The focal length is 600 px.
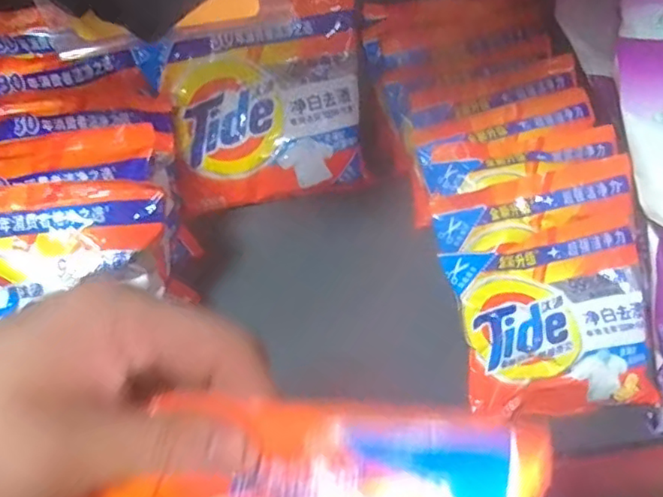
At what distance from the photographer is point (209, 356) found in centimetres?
17.7

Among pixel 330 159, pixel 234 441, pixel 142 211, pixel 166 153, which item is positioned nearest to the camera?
pixel 234 441

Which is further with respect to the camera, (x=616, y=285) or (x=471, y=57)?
(x=471, y=57)

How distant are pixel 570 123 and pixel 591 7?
0.108 metres

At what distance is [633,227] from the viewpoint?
47.8cm

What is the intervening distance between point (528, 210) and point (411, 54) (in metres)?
0.187

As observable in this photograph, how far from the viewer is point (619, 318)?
1.438 ft

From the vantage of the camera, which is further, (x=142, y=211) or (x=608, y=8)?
(x=608, y=8)

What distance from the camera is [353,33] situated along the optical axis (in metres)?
0.557

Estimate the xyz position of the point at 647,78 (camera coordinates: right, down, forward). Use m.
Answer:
(0.247, -0.133, 0.461)

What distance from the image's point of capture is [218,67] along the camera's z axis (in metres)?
0.551

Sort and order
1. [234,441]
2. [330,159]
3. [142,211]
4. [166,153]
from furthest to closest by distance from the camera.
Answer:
[330,159] > [166,153] > [142,211] > [234,441]

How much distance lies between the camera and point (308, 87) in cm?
55.8

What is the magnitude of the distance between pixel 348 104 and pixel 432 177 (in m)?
0.124

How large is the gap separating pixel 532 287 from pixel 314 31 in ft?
0.995

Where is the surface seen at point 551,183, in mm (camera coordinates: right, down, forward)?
(178, -52, 477)

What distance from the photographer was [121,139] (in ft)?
1.459

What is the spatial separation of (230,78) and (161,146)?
0.332 ft

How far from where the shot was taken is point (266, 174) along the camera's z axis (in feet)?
1.894

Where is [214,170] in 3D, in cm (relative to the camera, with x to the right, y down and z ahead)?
(-11.0, -7.4, 56.1)

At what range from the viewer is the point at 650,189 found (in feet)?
1.459

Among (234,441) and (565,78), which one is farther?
(565,78)

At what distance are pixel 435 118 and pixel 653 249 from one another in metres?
0.209
